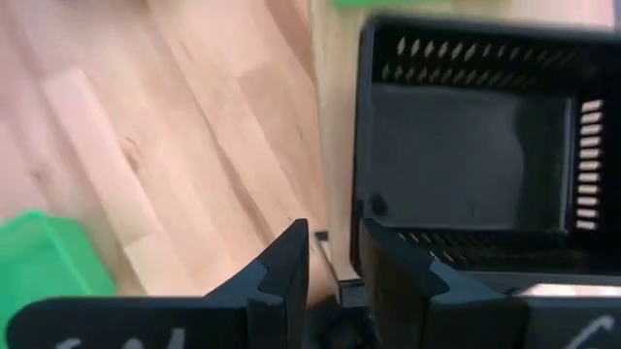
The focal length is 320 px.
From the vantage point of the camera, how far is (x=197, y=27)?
330 millimetres

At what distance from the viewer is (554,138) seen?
19.9 cm

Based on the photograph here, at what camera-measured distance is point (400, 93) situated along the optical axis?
193 millimetres

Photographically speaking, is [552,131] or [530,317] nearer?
[530,317]

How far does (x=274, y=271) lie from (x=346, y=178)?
127 mm

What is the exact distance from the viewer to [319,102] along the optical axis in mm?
191

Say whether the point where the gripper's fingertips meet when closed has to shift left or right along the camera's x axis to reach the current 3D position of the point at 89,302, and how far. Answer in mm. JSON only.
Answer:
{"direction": "left", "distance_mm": 35}

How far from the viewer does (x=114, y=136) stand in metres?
0.323

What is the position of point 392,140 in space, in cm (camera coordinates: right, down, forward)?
(5.2, -2.3, 19.3)

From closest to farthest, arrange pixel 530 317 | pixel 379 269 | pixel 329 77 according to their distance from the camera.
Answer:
pixel 530 317, pixel 379 269, pixel 329 77

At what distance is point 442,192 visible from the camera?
19.6 centimetres

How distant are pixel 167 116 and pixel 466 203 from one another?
29.1 cm

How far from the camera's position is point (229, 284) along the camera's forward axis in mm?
62

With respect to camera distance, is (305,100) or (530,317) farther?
(305,100)

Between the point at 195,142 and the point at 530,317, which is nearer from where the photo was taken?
the point at 530,317

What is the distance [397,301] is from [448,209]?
139mm

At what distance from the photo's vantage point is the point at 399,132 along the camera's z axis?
19.4cm

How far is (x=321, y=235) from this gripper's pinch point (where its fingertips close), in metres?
0.232

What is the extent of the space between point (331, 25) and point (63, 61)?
0.299 meters

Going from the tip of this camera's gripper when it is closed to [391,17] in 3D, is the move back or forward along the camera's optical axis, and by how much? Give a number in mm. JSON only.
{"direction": "forward", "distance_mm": 29}

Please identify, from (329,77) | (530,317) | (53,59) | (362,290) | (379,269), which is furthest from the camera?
(53,59)

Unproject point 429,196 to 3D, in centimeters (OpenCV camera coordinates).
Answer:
(7.5, 1.2, 19.5)

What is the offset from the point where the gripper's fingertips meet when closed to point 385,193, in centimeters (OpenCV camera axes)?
(3.7, -0.8, 8.3)

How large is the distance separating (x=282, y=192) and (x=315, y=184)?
3.6 cm

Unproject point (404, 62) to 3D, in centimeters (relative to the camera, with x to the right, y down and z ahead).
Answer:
(5.1, -6.2, 16.8)

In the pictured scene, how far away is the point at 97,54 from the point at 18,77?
3.18 inches

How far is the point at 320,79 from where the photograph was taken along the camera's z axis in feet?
0.623
